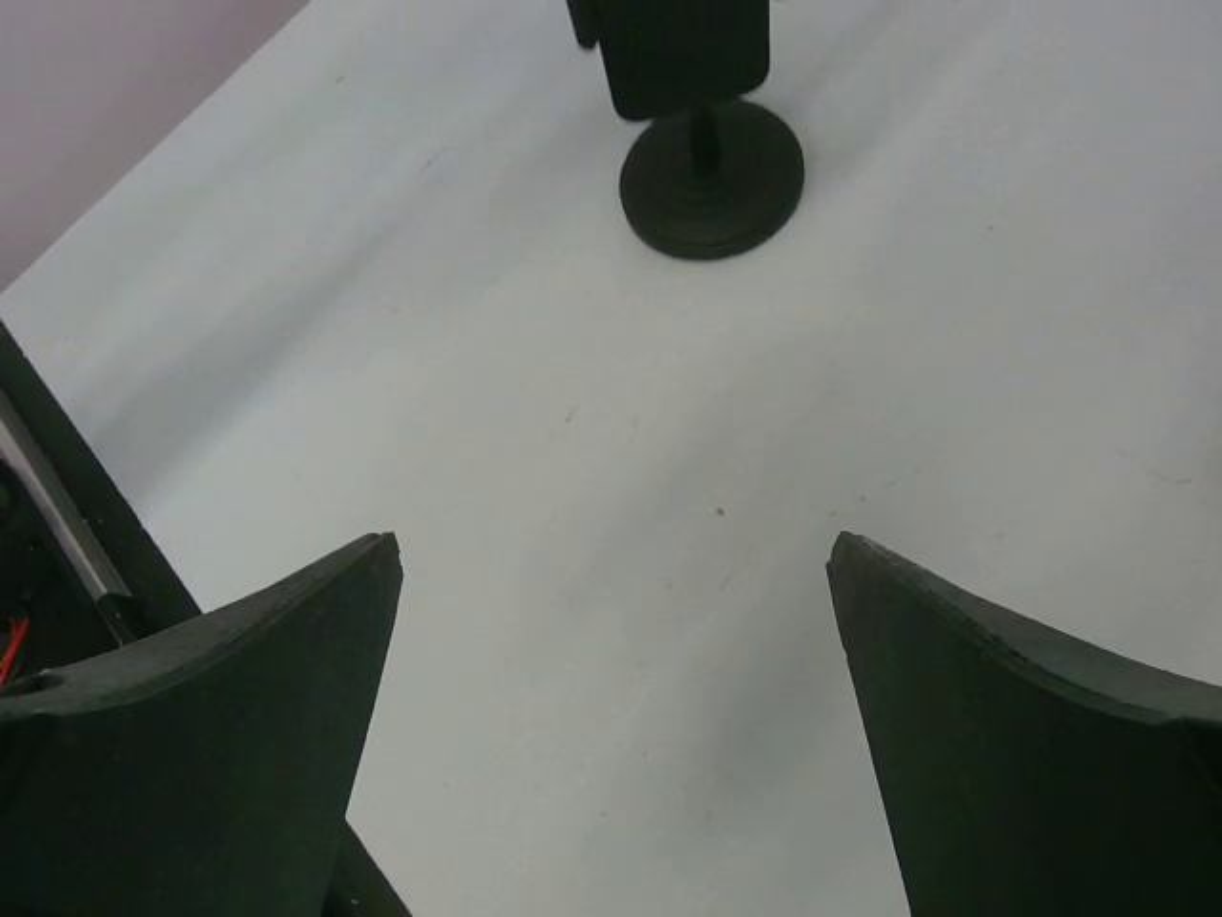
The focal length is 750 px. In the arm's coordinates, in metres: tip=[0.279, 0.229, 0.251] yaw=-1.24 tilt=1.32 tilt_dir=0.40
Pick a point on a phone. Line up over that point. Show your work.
Phone: pixel (688, 54)
Where the gripper would land: (740, 693)
Error right in the image ≈ 0.010 m (measured parallel to the ground, though from here the point appears left of the landing spot)
Error up in the image ≈ 0.245 m
Image right, in the arm's axes = (cos(yaw), sin(yaw)) = (cos(-1.24), sin(-1.24)) = (0.325, -0.946)
Image up, in the arm's axes = (-sin(yaw), cos(yaw)) = (0.946, 0.325)
Move = error right × image right + error up × image up = 0.010 × (0.325, -0.946) + 0.245 × (0.946, 0.325) = (0.235, 0.070) m
Goal = tip + move = (0.279, 0.229) + (0.235, 0.070) = (0.514, 0.299) m
Distance to move = √(0.235² + 0.070²) = 0.245 m
Lined up before moving (within 0.02 m)? 0.245 ≥ 0.02, so no
